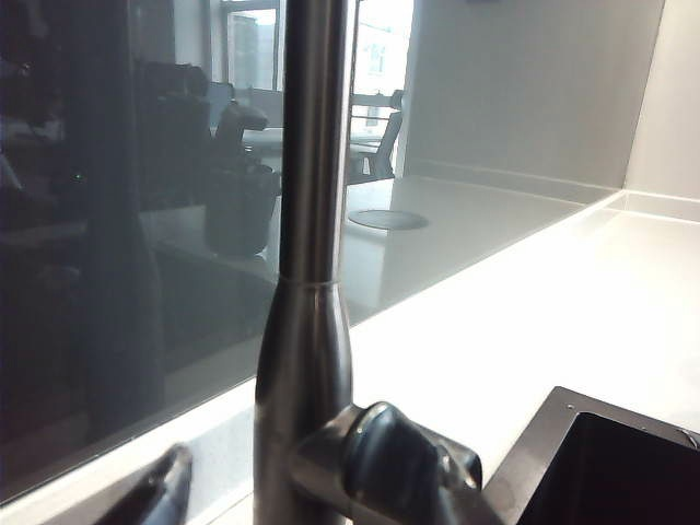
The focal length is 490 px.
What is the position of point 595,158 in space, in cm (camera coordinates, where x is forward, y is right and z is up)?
(90.9, 43.0, 19.3)

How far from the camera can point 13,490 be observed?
0.19m

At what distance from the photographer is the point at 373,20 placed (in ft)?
1.01

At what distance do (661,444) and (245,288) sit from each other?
296 millimetres

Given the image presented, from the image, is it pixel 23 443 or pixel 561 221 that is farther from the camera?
pixel 561 221

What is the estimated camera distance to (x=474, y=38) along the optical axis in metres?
0.43

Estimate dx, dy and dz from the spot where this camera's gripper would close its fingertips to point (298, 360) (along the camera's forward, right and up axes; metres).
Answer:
(0.089, -0.014, 0.002)

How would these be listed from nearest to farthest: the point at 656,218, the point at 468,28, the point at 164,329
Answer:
the point at 164,329, the point at 468,28, the point at 656,218

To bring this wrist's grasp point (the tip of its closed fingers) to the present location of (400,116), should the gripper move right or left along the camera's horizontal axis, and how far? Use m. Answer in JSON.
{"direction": "right", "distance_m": 0.039}

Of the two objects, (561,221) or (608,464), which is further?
(561,221)

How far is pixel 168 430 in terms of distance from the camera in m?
0.23

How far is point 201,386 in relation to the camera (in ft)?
0.84

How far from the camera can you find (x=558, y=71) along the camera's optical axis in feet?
2.07

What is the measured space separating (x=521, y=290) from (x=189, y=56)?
1.696 ft

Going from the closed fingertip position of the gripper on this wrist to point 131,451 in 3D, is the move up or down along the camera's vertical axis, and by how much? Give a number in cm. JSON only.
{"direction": "down", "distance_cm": 4.4}

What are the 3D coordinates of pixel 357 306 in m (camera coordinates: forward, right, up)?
(0.371, -0.002, -0.032)

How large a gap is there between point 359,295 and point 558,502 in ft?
0.65

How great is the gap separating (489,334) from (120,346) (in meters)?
0.36

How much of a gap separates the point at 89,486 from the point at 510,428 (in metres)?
0.26

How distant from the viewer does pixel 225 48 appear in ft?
0.74

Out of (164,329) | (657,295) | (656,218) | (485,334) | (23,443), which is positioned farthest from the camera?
(656,218)

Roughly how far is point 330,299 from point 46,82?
123 millimetres

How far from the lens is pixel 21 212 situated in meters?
0.17

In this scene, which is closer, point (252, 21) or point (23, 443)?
point (23, 443)

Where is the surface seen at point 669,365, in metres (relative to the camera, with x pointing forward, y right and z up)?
(0.452, 0.281, -0.092)

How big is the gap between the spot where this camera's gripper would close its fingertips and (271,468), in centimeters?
11.4

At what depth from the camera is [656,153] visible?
3.880 ft
